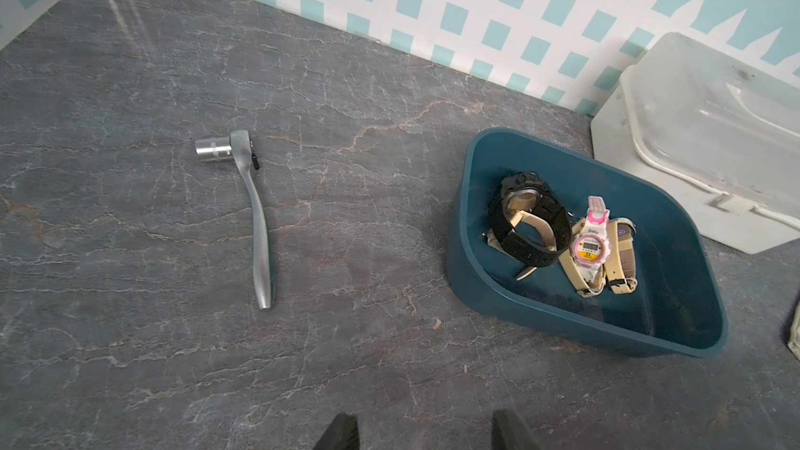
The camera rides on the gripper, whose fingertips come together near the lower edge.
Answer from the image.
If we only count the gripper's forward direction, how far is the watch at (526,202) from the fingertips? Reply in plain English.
23.8 cm along the approach axis.

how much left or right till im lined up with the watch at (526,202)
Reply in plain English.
I'd say 10.3 cm right.

